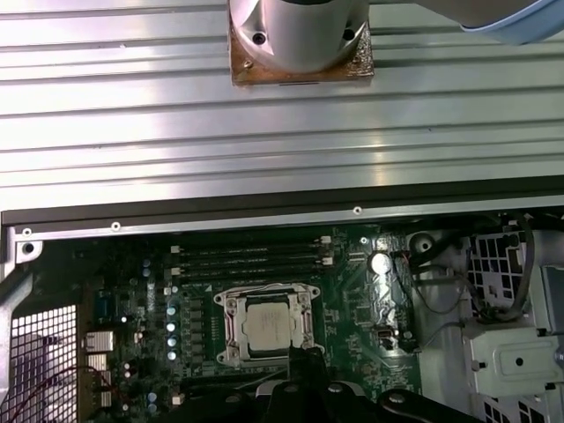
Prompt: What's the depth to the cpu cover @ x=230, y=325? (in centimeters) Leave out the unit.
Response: 33.0

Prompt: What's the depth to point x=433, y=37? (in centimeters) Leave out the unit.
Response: 40.3

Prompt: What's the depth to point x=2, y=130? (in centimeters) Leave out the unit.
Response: 38.2

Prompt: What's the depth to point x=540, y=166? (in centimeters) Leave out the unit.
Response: 39.0

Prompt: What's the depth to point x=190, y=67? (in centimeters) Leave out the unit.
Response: 39.5

